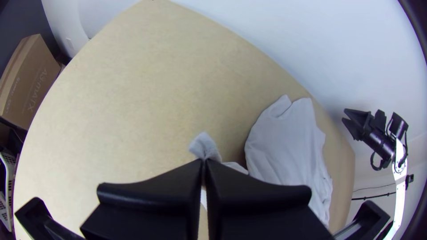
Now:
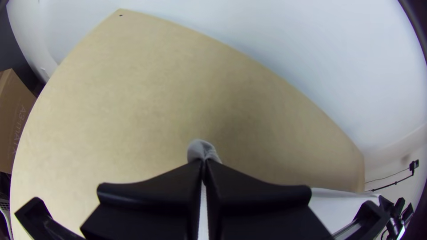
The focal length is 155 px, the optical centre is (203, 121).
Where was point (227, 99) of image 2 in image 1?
[218, 57]
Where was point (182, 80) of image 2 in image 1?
[190, 42]
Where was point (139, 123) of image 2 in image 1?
[160, 59]
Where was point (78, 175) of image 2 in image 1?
[113, 81]
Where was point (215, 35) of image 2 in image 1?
[218, 20]
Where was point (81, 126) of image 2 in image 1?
[123, 56]
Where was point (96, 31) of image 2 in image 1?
[135, 7]
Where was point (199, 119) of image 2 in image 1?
[197, 63]
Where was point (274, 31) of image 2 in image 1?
[260, 19]
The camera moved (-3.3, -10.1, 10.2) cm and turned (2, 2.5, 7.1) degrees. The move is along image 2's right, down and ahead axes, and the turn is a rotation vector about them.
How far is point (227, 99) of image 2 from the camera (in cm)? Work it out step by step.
Match in image 1: (218, 57)
Lens distortion: too large to triangulate
Depth by eye ≈ 22.4 cm
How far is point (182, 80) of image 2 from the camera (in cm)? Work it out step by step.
Match in image 1: (190, 42)
Lens distortion: too large to triangulate
Depth by eye ≈ 20.8 cm
